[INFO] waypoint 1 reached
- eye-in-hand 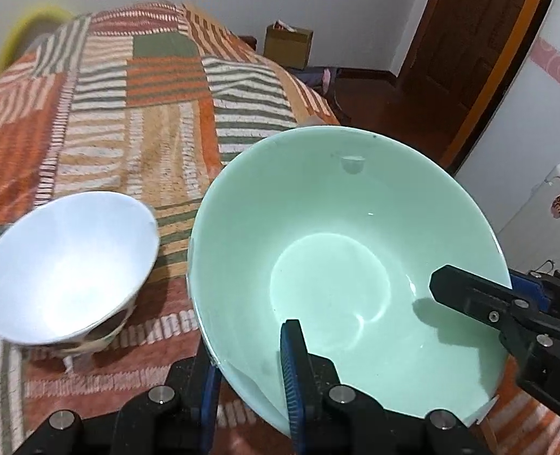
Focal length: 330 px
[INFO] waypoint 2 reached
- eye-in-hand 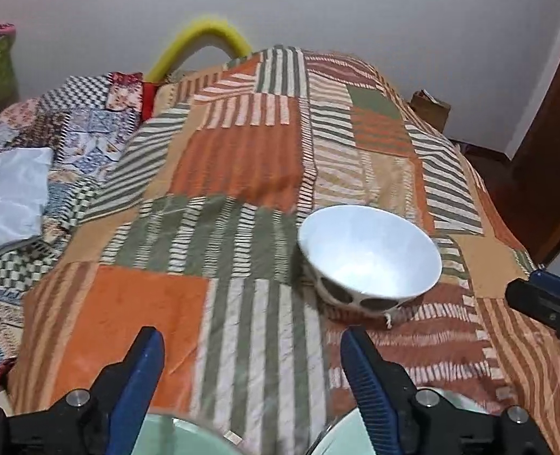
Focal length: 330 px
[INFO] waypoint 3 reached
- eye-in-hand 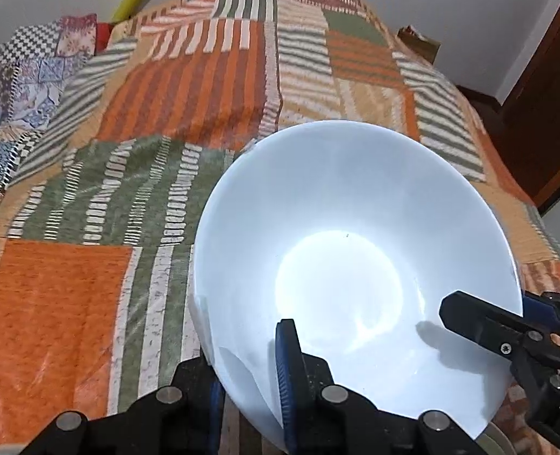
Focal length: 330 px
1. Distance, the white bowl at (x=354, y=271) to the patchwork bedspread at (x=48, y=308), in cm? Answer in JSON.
{"value_cm": 19.4}
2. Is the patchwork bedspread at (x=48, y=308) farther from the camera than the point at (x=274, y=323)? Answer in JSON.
{"value": true}
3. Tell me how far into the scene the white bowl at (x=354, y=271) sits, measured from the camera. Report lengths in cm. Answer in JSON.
{"value_cm": 16.2}
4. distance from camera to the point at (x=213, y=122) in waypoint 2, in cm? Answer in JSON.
{"value_cm": 53.0}
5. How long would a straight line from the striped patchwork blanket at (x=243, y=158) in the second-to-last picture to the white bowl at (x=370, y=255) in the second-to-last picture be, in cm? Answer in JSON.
{"value_cm": 21.1}
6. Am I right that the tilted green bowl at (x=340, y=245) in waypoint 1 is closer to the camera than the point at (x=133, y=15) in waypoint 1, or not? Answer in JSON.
{"value": true}
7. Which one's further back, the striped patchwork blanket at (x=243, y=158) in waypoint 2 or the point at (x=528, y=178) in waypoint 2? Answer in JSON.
{"value": "point at (x=528, y=178) in waypoint 2"}
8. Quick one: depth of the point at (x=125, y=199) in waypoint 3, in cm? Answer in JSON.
{"value_cm": 24.2}
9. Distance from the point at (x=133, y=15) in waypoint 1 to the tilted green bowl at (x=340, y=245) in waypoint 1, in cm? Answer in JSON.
{"value_cm": 62.9}
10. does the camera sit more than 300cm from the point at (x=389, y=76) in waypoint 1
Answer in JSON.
{"value": false}
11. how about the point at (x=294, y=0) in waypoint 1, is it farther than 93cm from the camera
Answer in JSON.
{"value": true}
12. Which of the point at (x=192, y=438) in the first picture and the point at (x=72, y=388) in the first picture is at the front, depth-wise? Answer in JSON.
{"value": "point at (x=192, y=438) in the first picture"}
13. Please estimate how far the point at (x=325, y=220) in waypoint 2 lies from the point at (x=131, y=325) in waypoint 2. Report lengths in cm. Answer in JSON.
{"value_cm": 21.7}
